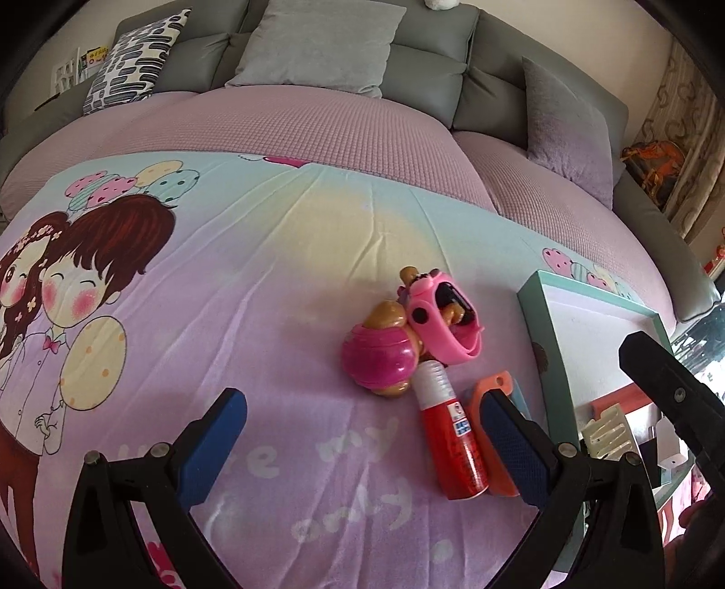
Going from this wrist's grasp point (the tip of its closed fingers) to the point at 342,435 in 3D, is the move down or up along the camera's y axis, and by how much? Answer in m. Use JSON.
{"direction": "down", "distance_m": 0.026}

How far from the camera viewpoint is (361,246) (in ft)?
0.657

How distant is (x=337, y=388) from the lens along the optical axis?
0.460 feet

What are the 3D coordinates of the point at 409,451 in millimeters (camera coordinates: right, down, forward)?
(25, 71, 129)

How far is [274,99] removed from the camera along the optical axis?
0.405m

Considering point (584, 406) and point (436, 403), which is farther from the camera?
point (584, 406)

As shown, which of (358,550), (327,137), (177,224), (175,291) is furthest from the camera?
(327,137)

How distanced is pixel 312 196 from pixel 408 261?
0.101 m

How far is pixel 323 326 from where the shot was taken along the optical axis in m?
0.158

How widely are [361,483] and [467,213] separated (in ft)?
0.882

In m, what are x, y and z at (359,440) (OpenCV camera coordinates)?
(-0.001, 0.063, 0.128)

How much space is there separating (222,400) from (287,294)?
0.278 ft

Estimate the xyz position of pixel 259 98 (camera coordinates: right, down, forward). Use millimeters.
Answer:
(-200, -421, 403)

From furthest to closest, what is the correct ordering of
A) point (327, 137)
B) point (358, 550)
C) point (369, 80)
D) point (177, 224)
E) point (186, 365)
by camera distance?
point (369, 80) > point (327, 137) > point (177, 224) > point (186, 365) > point (358, 550)

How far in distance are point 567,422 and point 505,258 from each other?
164 millimetres

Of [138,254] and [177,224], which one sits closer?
[138,254]

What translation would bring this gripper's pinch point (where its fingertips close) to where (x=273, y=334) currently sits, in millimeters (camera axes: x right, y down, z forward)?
(-48, -22, 17)

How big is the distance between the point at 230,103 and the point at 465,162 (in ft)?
1.511

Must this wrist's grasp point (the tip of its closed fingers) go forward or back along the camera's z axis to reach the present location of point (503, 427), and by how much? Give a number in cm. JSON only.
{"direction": "back", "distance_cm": 4.4}

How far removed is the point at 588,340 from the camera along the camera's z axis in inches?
7.81

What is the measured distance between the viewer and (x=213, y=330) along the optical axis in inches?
5.51

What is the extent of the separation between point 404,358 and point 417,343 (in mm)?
15

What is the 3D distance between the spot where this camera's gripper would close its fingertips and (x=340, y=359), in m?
0.023

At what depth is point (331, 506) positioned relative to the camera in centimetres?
10.6

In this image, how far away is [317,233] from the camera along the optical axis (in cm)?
19.8

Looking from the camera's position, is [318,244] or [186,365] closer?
[186,365]

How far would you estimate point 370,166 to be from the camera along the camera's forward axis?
12.52 inches
